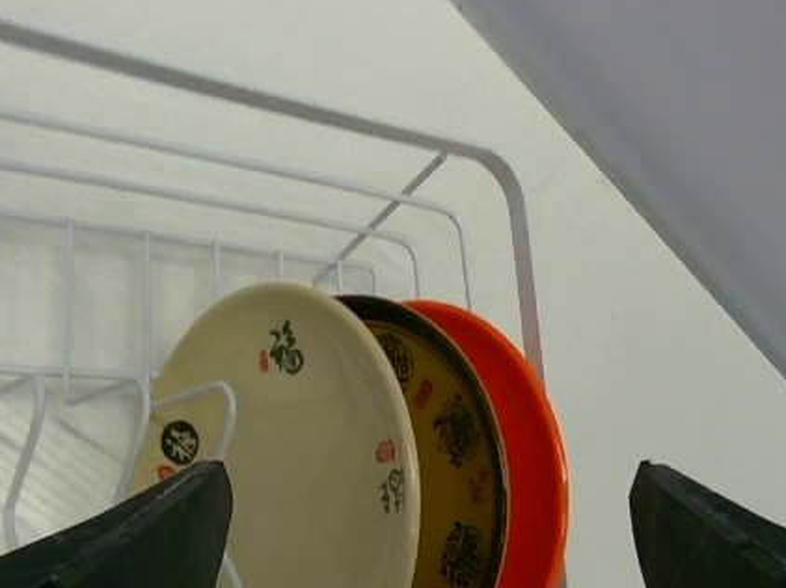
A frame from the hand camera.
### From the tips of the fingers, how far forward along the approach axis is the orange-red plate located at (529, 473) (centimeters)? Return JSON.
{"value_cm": 5.1}

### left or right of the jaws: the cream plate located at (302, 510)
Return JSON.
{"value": "left"}

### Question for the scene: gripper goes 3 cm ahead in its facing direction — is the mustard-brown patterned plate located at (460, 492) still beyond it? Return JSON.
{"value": true}

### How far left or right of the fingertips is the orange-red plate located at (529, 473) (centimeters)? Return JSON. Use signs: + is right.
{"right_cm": 3.4}

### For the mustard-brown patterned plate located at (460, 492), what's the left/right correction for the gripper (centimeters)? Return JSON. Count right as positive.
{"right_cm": 1.1}

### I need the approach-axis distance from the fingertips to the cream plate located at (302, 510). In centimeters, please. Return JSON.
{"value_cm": 4.4}

